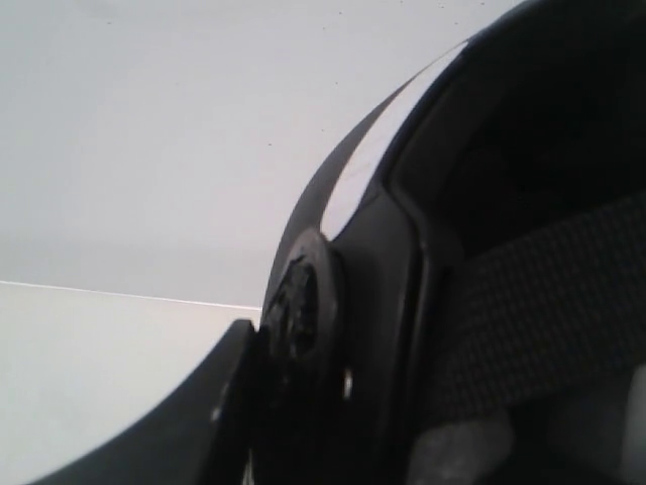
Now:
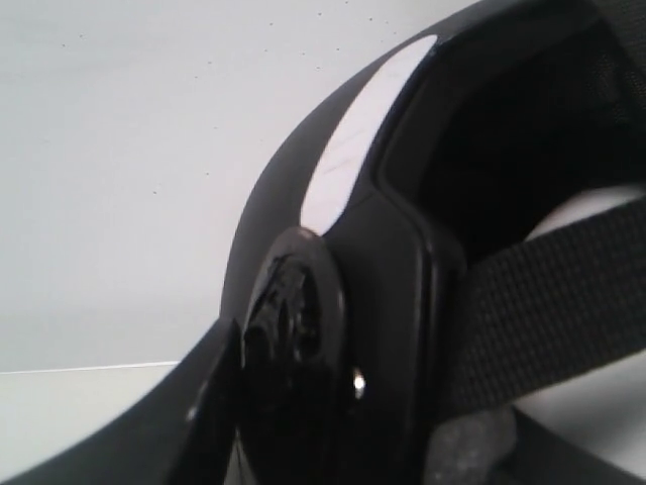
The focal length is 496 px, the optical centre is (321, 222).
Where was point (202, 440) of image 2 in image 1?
on the gripper
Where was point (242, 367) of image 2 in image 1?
on the gripper
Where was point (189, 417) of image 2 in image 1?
on the gripper
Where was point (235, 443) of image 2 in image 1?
on the gripper
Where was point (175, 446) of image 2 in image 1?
on the gripper
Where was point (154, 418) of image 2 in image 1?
on the gripper
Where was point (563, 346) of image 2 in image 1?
on the gripper
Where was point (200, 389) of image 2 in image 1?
on the gripper
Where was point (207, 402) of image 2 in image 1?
on the gripper
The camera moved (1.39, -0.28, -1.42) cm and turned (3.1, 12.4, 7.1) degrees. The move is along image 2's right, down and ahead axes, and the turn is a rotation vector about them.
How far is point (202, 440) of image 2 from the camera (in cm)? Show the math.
Match in image 1: it moves with the camera, so can't triangulate
Estimated depth ~ 7.7 cm
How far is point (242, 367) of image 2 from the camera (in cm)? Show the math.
Match in image 1: it moves with the camera, so can't triangulate
Estimated depth ~ 10.4 cm
